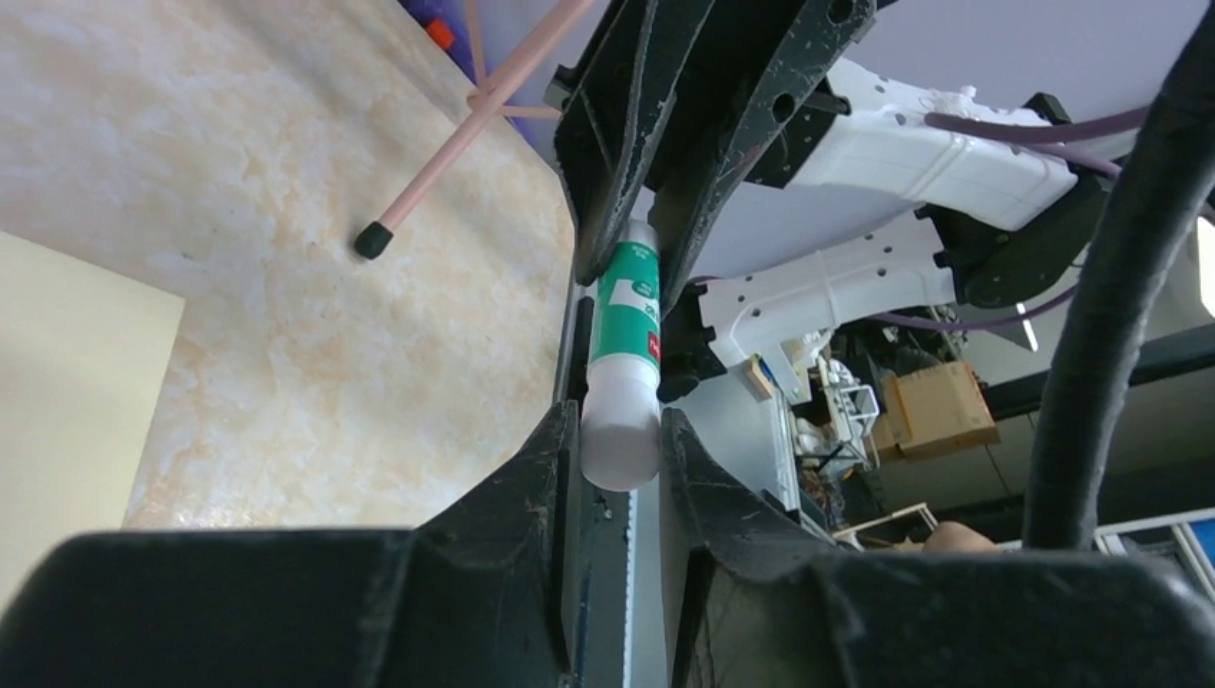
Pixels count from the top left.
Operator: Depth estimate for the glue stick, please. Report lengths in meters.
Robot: roughly 0.138 m
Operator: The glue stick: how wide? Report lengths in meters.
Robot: roughly 0.018 m
